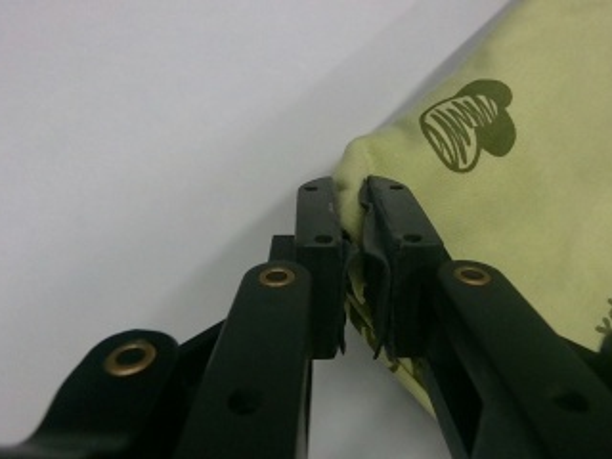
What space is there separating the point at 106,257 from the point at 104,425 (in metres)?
0.107

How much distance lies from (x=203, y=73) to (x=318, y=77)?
48mm

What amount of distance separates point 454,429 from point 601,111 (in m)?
0.151

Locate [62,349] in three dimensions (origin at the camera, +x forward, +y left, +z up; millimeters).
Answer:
(137, 79, -39)

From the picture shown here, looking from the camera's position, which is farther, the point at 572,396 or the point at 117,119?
the point at 117,119

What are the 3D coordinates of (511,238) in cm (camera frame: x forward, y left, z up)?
(13.6, -6.9, -0.3)

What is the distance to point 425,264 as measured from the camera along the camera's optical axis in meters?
0.085

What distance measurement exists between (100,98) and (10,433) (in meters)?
0.123

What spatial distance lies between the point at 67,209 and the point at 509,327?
151 millimetres

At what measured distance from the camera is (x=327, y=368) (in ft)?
0.438

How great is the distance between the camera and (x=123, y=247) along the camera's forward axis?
14.9 centimetres

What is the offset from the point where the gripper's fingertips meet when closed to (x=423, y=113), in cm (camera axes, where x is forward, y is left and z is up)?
(3.8, -3.3, 3.6)

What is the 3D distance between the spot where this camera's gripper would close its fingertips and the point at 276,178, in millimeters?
55

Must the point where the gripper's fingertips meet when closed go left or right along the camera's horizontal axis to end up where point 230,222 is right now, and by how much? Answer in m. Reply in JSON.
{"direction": "left", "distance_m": 0.036}

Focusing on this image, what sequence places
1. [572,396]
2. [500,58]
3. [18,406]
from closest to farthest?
[572,396] → [18,406] → [500,58]

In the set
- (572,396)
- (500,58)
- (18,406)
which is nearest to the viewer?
(572,396)

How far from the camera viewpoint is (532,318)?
0.214 feet

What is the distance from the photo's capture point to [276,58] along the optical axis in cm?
17.8

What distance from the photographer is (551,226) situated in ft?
0.457

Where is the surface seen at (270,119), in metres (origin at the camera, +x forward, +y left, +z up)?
(0.167, 0.014, 0.044)

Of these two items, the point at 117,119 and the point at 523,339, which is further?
the point at 117,119

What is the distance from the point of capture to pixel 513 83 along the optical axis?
0.155 meters

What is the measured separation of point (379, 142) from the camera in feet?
0.464

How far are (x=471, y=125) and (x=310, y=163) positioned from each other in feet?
0.195

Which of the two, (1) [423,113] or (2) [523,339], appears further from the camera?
(1) [423,113]

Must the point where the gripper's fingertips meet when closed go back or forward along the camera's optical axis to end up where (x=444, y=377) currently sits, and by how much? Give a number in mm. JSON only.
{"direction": "back", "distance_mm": 29}

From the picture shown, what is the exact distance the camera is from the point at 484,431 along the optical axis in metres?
0.059
